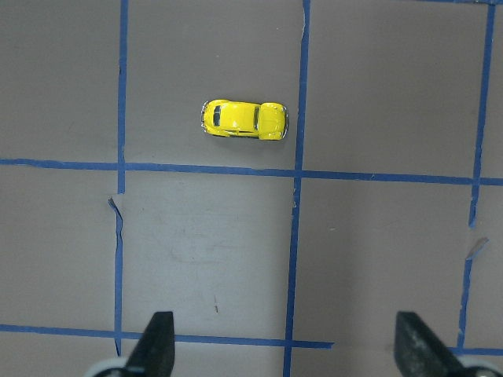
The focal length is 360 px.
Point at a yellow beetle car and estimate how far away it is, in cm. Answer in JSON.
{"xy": [225, 118], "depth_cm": 45.1}
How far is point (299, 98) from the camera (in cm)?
48.7
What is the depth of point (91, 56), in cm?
48.4
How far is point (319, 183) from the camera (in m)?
0.49
